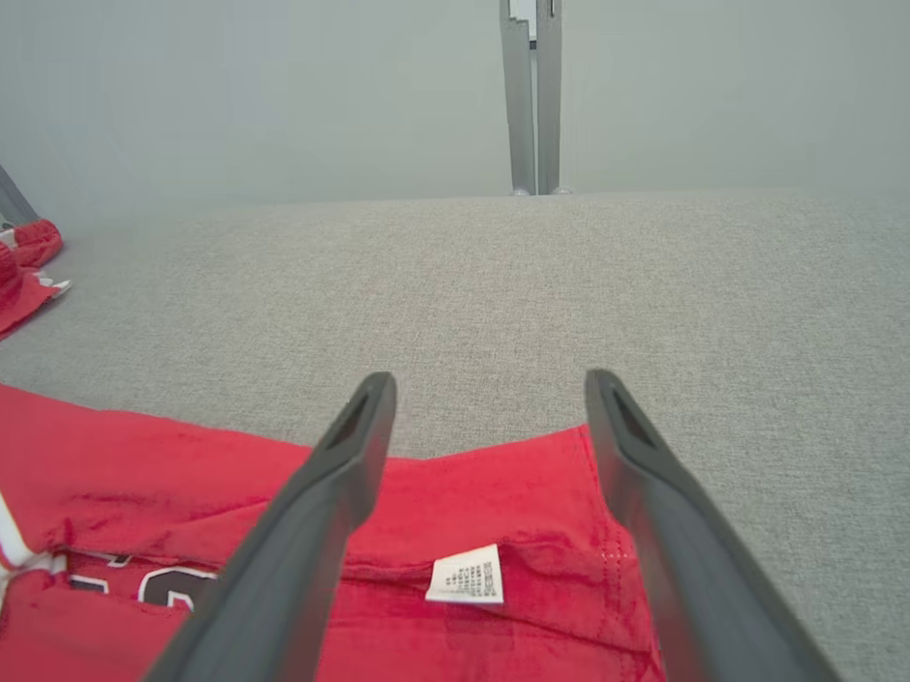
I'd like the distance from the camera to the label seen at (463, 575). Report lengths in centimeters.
The depth is 17.4 centimeters.
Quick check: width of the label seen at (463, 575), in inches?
About 1.0 inches, judging by the image.
